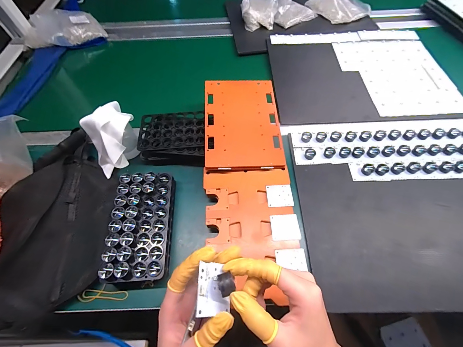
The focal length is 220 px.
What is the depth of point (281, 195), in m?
0.411
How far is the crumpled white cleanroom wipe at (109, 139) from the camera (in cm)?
45.1
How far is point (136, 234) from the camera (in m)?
0.370
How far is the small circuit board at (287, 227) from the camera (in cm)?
38.2
